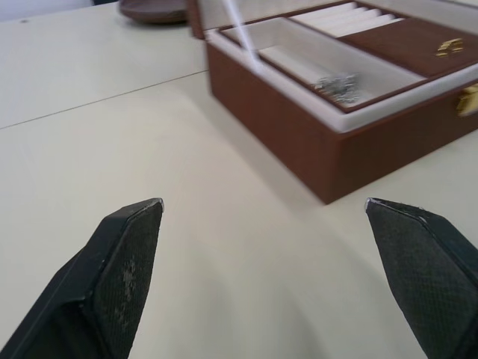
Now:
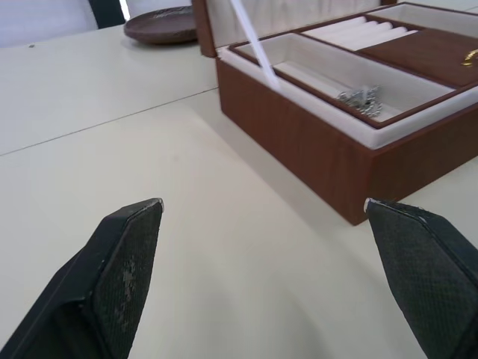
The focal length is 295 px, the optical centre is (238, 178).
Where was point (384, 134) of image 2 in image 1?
[351, 119]
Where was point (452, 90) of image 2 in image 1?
[423, 79]
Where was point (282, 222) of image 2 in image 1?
[259, 200]
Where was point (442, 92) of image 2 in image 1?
[413, 80]
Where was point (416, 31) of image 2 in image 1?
[400, 20]
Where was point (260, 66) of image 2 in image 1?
[245, 50]
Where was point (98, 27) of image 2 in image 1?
[94, 3]
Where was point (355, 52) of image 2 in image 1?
[337, 39]
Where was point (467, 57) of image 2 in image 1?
[441, 48]
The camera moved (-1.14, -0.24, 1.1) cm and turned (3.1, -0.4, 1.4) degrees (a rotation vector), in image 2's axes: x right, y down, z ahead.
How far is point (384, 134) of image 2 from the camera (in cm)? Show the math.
In image 1: (351, 119)
Lens distortion: small
Corrected for the turn = (351, 119) rotated by (-3.1, 0.4, -1.4) degrees = (351, 133)
Parallax in x = 351 - 384 = -33 px
Pixels from centre = 351 - 238 = 113 px
Depth = (focal length * move right - pixels from centre * move ahead) / parallax = (295 * (-1.14) - 113 * 1.1) / (-33) = (-336.3 - 124.3) / (-33) = -460.6 / (-33) = 14.0 cm
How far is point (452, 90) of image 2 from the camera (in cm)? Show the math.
In image 1: (423, 79)
Lens distortion: small
Corrected for the turn = (423, 79) rotated by (-3.1, 0.4, -1.4) degrees = (420, 92)
Parallax in x = 420 - 452 = -32 px
Pixels from centre = 420 - 238 = 182 px
Depth = (focal length * move right - pixels from centre * move ahead) / parallax = (295 * (-1.14) - 182 * 1.1) / (-32) = (-336.3 - 200.2) / (-32) = -536.5 / (-32) = 16.8 cm
